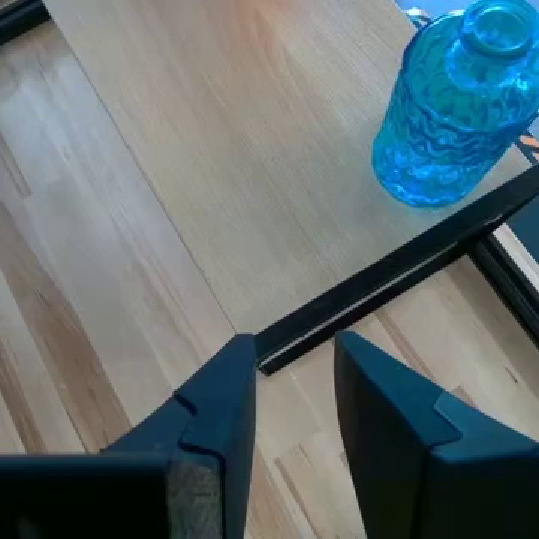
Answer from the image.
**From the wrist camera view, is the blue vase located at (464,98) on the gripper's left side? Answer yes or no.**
no

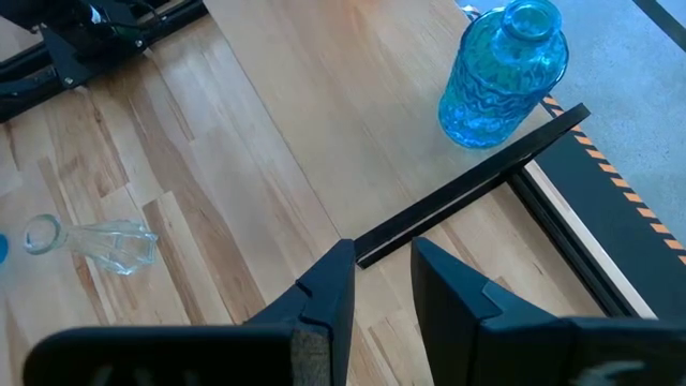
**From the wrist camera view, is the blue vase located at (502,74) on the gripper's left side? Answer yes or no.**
no

